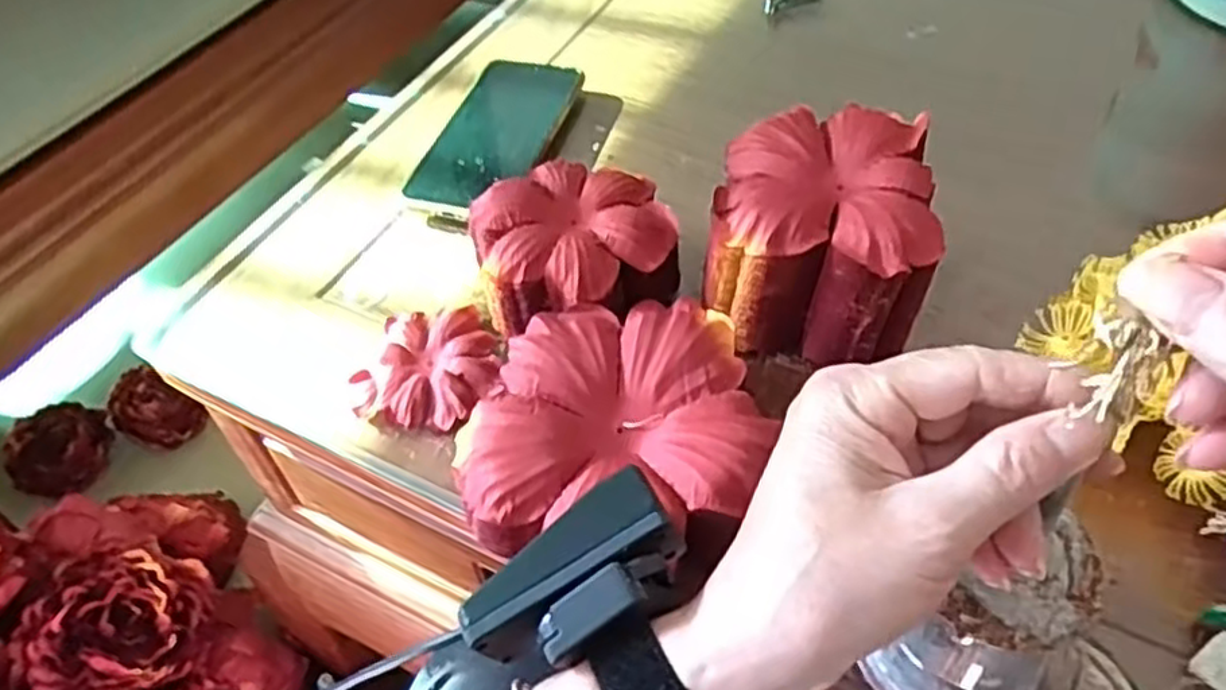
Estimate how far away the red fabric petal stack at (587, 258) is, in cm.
47.4
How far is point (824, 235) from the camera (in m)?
0.412
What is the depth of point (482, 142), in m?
0.577
